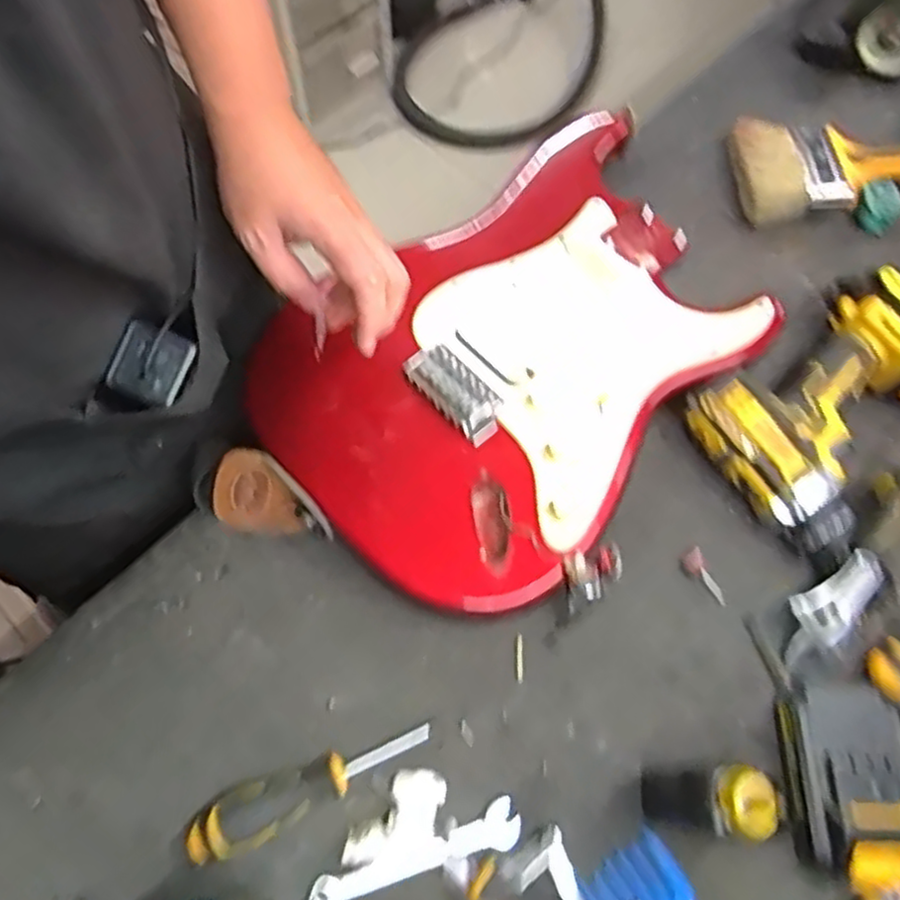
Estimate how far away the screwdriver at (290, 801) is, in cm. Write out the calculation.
Edges: (183, 847), (430, 724)
Actual size across the line of sight ≈ 17.5 cm
Size in the image = √((430 - 183)² + (847 - 724)²) = 276 px
Focal length ≈ 710 px
Distance from the camera = focal length × actual size / size in the image = 710 × 17.5 / 276 = 45.0 cm
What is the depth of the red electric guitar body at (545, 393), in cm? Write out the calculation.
Edges: (312, 518), (684, 234)
Actual size across the line of sight ≈ 37.7 cm
Size in the image = √((684 - 312)² + (518 - 234)²) = 468 px
Distance from the camera = focal length × actual size / size in the image = 710 × 37.7 / 468 = 57.2 cm
